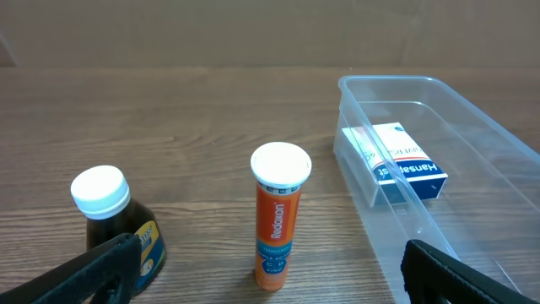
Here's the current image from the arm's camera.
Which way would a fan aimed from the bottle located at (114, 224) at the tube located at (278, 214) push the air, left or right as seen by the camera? right
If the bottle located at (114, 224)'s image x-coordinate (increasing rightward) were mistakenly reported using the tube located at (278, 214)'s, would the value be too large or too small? too large
